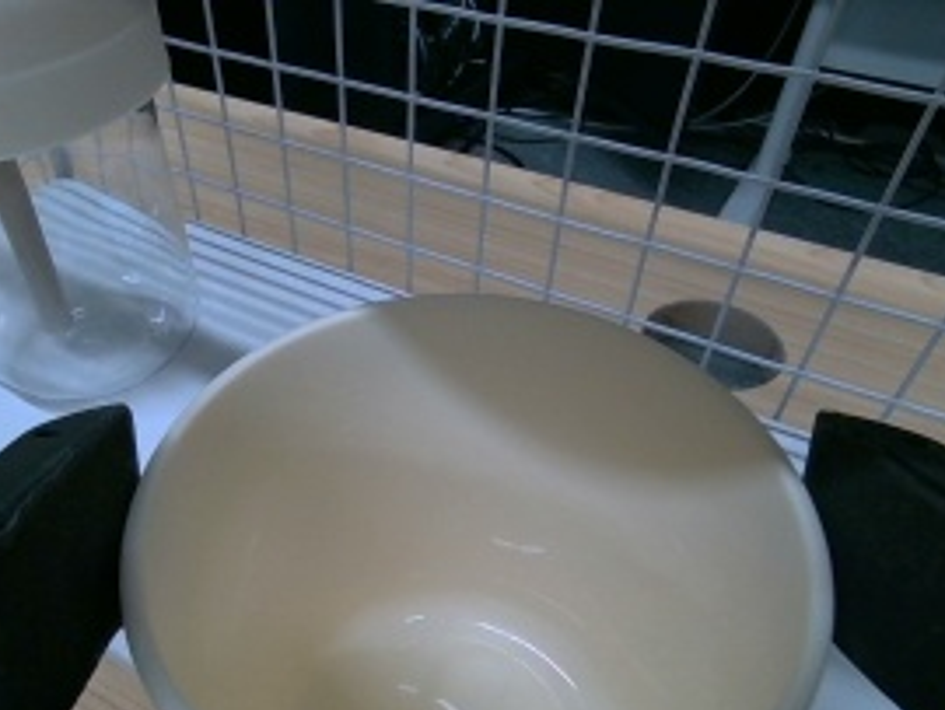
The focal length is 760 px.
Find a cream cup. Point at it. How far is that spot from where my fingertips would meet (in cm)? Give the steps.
Where the fingertips would meet: at (464, 477), depth: about 11.2 cm
Cream cup: at (477, 568), depth: about 13.9 cm
Ahead = object depth - fingertip depth = 13.9 - 11.2 = 2.7 cm
Right of the fingertips: about 0.5 cm
Down from the fingertips: about 1.9 cm
Straight-line distance = sqrt(ahead^2 + right^2 + down^2) = sqrt(2.7^2 + 0.5^2 + 1.9^2) = 3.3 cm
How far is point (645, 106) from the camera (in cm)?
167.1
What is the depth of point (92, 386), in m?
0.223
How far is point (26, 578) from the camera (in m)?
0.071
